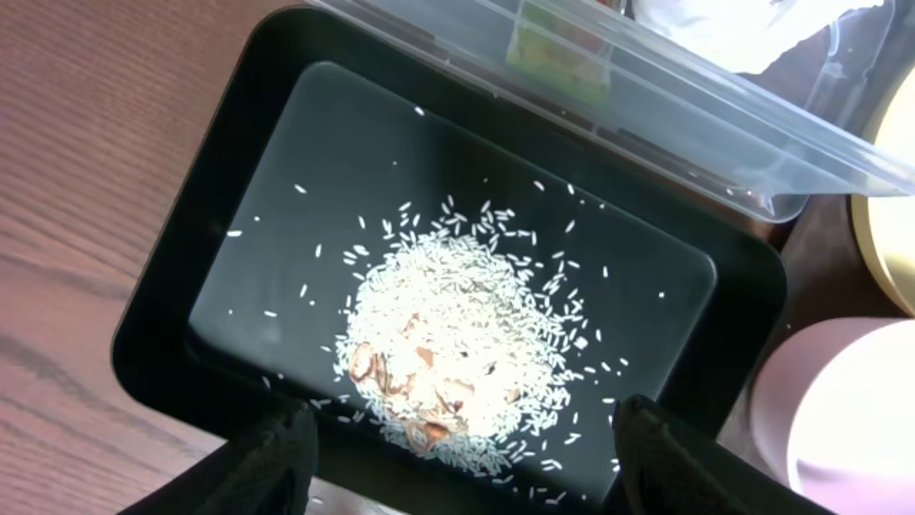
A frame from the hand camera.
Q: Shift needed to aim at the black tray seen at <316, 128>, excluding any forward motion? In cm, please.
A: 7.2 to the left / 2.9 up
